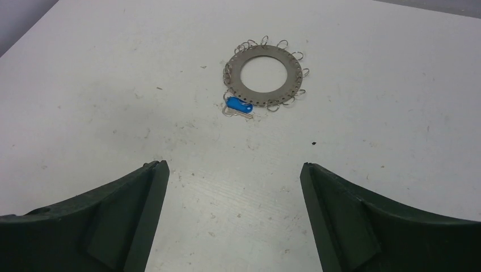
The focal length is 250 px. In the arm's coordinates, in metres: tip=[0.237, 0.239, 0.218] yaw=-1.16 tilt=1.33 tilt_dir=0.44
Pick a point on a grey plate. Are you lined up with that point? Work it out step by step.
Grey plate: pixel (269, 98)
Going straight down, the gripper lands at: (252, 217)
Error right in the picture ≈ 0.035 m
Error up in the picture ≈ 0.194 m
Picture right, in the arm's axes = (cos(yaw), sin(yaw)) = (cos(-1.16), sin(-1.16)) = (0.399, -0.917)
Picture up, in the arm's axes = (-sin(yaw), cos(yaw)) = (0.917, 0.399)
Move = error right × picture right + error up × picture up = 0.035 × (0.399, -0.917) + 0.194 × (0.917, 0.399) = (0.192, 0.045) m
Goal = tip + move = (0.237, 0.239) + (0.192, 0.045) = (0.429, 0.284) m
Length of the move = √(0.192² + 0.045²) = 0.197 m
Lined up (within 0.02 m)? 0.197 ≥ 0.02, so no
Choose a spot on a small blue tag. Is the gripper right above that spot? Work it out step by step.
Small blue tag: pixel (234, 103)
Going straight down, the gripper lands at: (252, 217)
Error right in the picture ≈ -0.026 m
Error up in the picture ≈ 0.188 m
Picture right, in the arm's axes = (cos(yaw), sin(yaw)) = (cos(-1.16), sin(-1.16)) = (0.399, -0.917)
Picture up, in the arm's axes = (-sin(yaw), cos(yaw)) = (0.917, 0.399)
Move = error right × picture right + error up × picture up = -0.026 × (0.399, -0.917) + 0.188 × (0.917, 0.399) = (0.162, 0.099) m
Goal = tip + move = (0.237, 0.239) + (0.162, 0.099) = (0.399, 0.338) m
Length of the move = √(0.162² + 0.099²) = 0.190 m
Lined up (within 0.02 m)? 0.190 ≥ 0.02, so no
